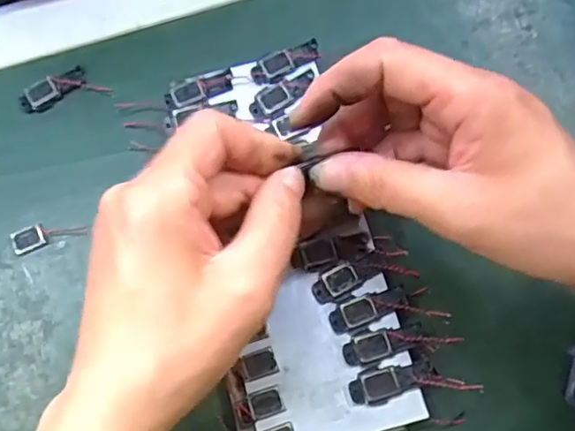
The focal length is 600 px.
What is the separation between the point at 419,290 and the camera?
316 mm

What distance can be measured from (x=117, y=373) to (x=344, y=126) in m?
0.134

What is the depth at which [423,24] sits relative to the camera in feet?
1.200

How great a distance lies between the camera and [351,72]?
23.0cm

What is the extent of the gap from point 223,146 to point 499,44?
21.3cm

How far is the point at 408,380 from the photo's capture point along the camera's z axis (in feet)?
0.949

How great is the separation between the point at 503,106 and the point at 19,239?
24.6 centimetres

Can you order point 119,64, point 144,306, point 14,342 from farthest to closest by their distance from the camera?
1. point 119,64
2. point 14,342
3. point 144,306

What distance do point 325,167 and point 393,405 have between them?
0.405 ft

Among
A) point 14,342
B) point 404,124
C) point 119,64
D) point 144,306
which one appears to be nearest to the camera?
point 144,306

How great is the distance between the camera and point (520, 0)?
364 millimetres

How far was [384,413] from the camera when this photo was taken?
287 millimetres

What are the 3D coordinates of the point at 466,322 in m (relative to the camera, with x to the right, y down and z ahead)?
(0.092, 0.055, 0.314)

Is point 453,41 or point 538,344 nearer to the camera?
point 538,344

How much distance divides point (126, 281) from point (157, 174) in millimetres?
38

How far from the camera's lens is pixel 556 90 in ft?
1.146

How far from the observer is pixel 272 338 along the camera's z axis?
0.295 metres

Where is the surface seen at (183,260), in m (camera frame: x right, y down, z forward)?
(-0.036, 0.015, 0.204)

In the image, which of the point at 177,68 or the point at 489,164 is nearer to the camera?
the point at 489,164

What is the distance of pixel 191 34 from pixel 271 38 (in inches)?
1.92

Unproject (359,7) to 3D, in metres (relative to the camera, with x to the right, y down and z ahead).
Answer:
(0.044, -0.128, 0.370)

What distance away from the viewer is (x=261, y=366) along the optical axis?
0.955 feet

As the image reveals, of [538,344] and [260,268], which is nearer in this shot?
[260,268]
